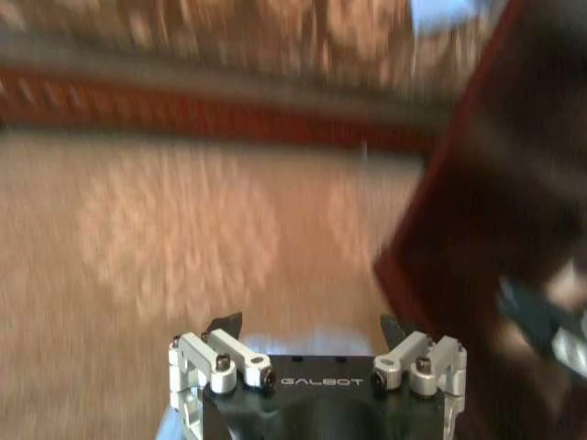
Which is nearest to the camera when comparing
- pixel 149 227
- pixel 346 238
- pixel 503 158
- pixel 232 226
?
pixel 503 158

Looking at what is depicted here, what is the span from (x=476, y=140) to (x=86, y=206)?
79.3 centimetres

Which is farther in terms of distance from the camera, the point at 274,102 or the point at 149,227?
the point at 274,102

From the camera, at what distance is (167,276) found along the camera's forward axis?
59.2 centimetres

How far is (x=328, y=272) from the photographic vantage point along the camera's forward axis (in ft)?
2.392

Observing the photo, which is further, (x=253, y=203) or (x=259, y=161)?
(x=259, y=161)

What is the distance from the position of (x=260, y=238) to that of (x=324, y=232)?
18.3 cm

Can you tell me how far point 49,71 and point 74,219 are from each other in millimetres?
235

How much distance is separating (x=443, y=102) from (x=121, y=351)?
1116 millimetres

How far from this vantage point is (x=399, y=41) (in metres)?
0.784

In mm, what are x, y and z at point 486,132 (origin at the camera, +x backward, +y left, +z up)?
(-542, -345, 125)

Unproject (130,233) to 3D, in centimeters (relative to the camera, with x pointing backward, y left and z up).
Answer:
(-62.3, 35.1, -1.6)

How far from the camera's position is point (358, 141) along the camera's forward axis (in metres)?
1.060

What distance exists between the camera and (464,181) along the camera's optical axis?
1.911ft

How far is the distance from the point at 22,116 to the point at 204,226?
1.408 ft

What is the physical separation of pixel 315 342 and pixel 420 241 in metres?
0.290

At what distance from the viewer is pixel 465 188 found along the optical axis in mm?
581

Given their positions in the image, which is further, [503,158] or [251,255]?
[251,255]

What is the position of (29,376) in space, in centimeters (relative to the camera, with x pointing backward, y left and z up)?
(-43.2, 39.1, -16.8)

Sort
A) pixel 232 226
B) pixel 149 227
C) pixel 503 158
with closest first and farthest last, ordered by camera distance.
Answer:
pixel 503 158 < pixel 149 227 < pixel 232 226

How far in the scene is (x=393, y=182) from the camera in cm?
107.0

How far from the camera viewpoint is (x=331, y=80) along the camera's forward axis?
2.670 ft

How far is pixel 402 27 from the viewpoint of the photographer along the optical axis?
77.1 centimetres
